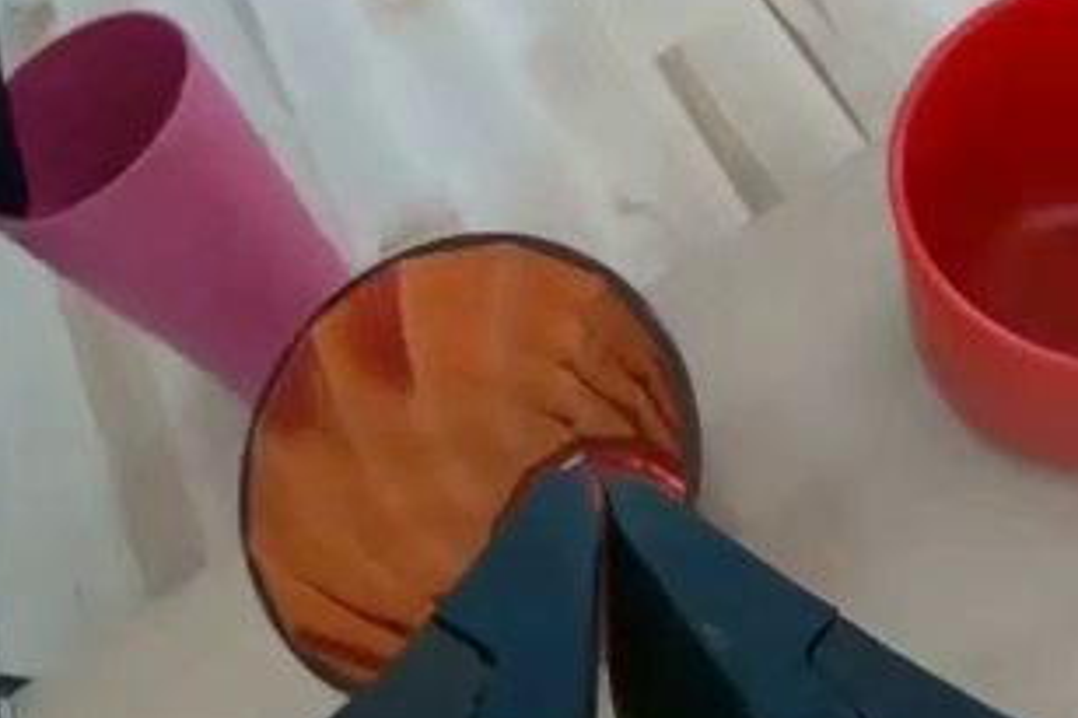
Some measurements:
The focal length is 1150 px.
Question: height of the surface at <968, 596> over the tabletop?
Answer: 4.2 centimeters

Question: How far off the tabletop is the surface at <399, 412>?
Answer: 13.0 centimeters

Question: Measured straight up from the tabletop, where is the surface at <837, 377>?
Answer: 4.4 centimeters

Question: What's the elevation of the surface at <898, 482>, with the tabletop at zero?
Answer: 4.3 centimeters

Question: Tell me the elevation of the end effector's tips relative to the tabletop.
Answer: 23.7 centimeters

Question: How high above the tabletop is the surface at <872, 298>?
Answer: 4.4 centimeters

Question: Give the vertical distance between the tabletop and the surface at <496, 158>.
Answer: 0.0 centimeters

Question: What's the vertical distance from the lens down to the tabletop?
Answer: 34.2 centimeters

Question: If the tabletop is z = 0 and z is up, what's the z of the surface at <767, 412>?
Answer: 4.4 centimeters

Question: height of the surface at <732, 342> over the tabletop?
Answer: 4.5 centimeters

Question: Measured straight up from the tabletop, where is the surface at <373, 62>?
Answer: 0.0 centimeters

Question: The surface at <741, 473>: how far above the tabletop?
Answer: 4.4 centimeters

